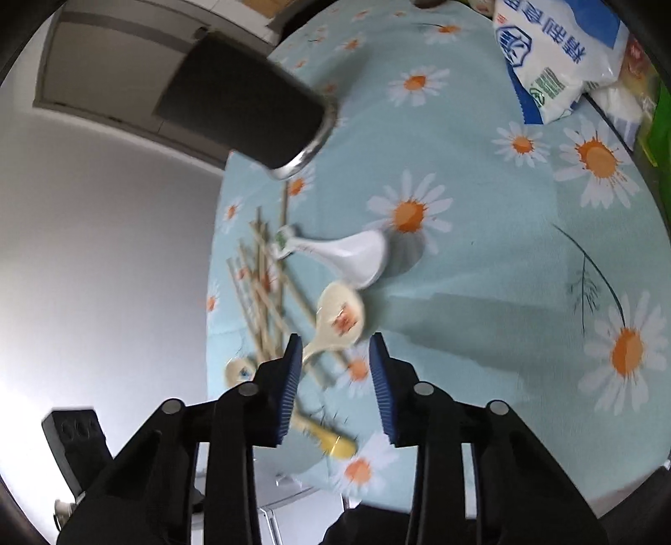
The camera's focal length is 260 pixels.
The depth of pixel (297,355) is 11 cm.
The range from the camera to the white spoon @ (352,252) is 18 cm.
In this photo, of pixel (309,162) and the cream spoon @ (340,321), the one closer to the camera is the cream spoon @ (340,321).
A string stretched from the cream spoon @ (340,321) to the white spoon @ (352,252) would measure 5 cm.
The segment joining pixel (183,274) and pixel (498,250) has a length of 150 cm.
